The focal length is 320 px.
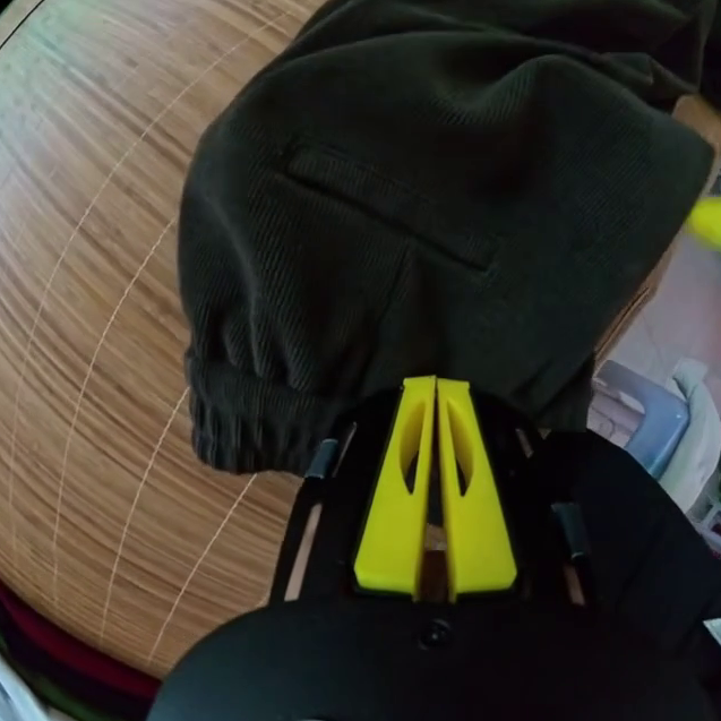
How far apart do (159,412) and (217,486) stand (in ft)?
0.232

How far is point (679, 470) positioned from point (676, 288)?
127.5cm

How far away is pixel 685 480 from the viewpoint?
39.4cm

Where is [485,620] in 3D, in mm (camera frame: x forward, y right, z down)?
(41, 19, 45)

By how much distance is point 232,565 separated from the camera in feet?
0.814

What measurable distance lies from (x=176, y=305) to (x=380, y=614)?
0.700 ft

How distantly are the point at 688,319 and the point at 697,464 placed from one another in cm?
138.1

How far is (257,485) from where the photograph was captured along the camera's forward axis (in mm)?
232

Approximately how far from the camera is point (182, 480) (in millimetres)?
223

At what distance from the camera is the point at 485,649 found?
0.036 meters

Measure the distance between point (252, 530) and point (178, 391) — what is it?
0.127 metres

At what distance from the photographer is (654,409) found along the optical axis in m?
0.483

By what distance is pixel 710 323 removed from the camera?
115.5cm

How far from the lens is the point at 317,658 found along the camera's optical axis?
0.040m

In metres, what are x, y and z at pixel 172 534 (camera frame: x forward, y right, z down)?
(0.234, -0.174, 0.144)

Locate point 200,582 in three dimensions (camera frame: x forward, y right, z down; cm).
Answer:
(25.1, -17.0, 20.7)

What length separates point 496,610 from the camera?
0.137ft
